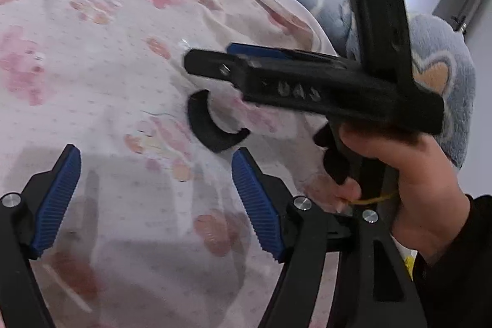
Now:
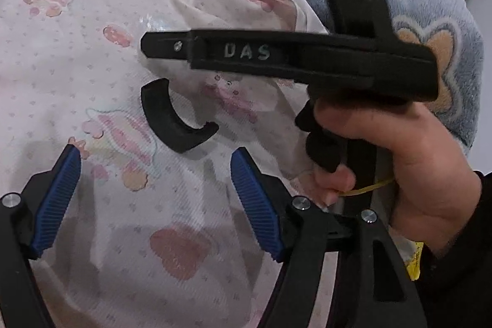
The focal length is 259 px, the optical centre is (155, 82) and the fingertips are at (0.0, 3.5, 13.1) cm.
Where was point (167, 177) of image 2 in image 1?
[205, 172]
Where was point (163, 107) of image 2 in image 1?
[202, 114]
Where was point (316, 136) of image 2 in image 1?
[331, 152]
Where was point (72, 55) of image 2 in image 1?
[123, 62]
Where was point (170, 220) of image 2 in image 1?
[209, 207]
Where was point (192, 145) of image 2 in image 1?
[226, 147]
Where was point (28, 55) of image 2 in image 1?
[83, 58]
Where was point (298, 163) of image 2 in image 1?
[308, 169]
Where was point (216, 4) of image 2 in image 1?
[243, 25]
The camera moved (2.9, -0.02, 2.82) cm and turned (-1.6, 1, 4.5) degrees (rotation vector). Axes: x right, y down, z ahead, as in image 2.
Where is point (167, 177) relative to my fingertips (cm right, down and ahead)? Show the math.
Same point in image 1: (205, 172)
Lens distortion: too large to triangulate
Depth: about 13.7 cm
Right of the camera: about 0.7 cm
Down from the camera: about 5.3 cm
From the fingertips = (right, down, depth) - fingertips = (0.7, 5.3, 13.7) - (0.0, 3.5, 13.1) = (0.7, 1.8, 0.6) cm
Between the fingers? no
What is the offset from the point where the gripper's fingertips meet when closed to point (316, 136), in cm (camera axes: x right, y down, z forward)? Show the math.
Same point in image 1: (331, 152)
Lens distortion: too large to triangulate
Depth: about 12.4 cm
Right of the camera: about 9.1 cm
Down from the camera: about 3.1 cm
From the fingertips = (right, down, depth) - fingertips = (9.1, 3.1, 12.4) - (0.0, 3.5, 13.1) = (9.1, -0.4, -0.7) cm
Between the fingers? no
